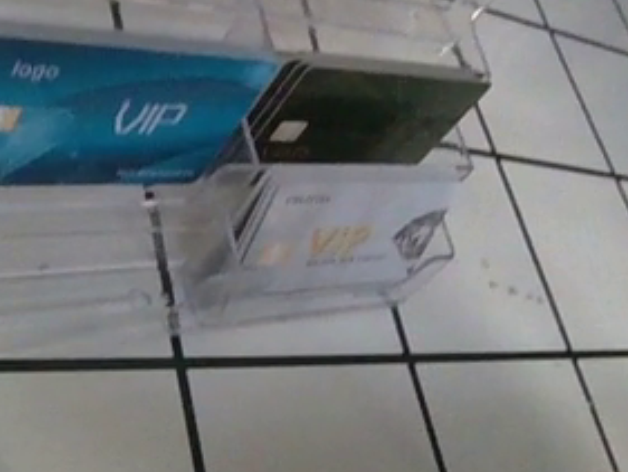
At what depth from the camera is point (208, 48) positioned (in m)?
0.225

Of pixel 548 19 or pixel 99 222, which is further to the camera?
pixel 548 19

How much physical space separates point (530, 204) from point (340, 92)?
0.638ft

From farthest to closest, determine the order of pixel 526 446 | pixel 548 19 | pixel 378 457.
pixel 548 19
pixel 526 446
pixel 378 457

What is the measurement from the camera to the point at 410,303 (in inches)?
13.75

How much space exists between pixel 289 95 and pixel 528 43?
29.3cm

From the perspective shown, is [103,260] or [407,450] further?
[407,450]

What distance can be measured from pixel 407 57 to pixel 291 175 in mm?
70

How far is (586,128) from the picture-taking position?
0.506m

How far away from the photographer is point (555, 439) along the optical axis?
14.41 inches

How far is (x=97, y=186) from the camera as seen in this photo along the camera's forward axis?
9.79 inches

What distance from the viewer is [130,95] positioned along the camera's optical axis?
0.222 meters

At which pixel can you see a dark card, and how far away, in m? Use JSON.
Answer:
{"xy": [367, 112], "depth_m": 0.283}

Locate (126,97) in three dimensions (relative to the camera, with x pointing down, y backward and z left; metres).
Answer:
(-0.036, -0.222, 0.048)

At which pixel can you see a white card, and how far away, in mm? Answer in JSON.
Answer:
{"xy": [334, 231], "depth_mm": 289}

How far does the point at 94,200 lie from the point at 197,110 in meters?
0.043

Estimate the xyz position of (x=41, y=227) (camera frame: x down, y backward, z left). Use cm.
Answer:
(-0.3, -25.4, 8.1)

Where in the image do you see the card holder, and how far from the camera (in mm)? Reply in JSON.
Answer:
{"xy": [99, 128], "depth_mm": 227}

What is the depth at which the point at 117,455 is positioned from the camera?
24.4 cm

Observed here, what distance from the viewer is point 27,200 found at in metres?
0.240
